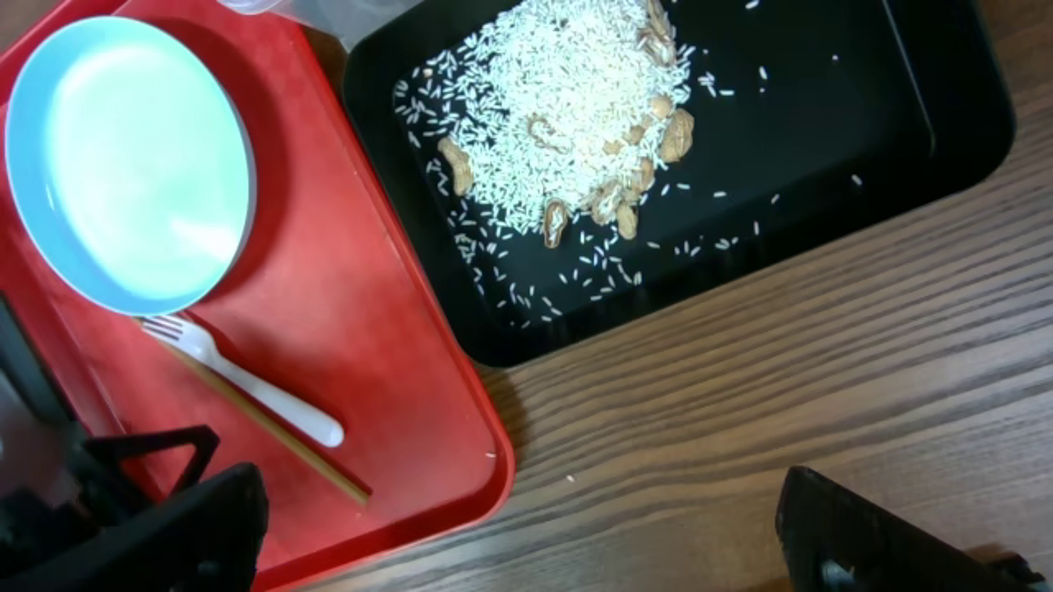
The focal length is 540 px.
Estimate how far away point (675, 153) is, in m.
0.283
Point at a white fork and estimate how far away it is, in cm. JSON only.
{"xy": [170, 329], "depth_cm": 36.9}
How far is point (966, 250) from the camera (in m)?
0.266
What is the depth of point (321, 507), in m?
0.376
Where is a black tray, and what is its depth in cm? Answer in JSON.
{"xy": [890, 114], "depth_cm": 26.2}
